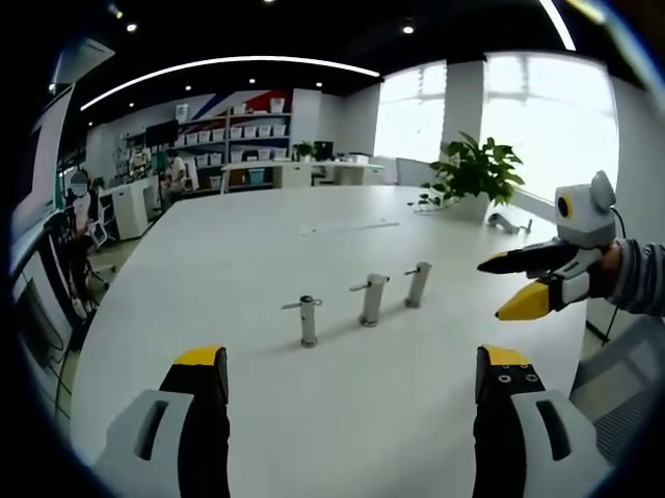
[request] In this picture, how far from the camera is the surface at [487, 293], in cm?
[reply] 33.5 centimetres
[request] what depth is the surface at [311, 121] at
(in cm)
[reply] 482.7 centimetres
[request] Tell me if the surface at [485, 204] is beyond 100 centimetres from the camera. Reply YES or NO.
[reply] NO
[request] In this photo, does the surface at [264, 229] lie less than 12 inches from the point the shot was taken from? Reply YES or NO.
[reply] NO
